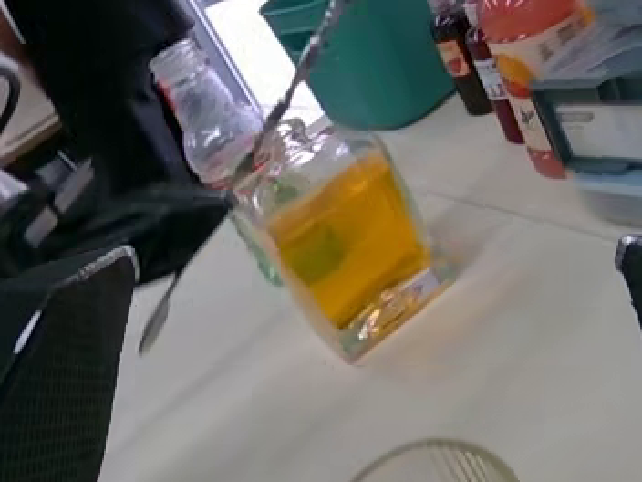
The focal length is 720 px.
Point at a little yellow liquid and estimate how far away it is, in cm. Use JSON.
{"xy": [349, 241], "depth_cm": 41.4}
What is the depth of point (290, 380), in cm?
44.5
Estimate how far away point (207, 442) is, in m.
0.432
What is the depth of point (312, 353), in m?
0.458
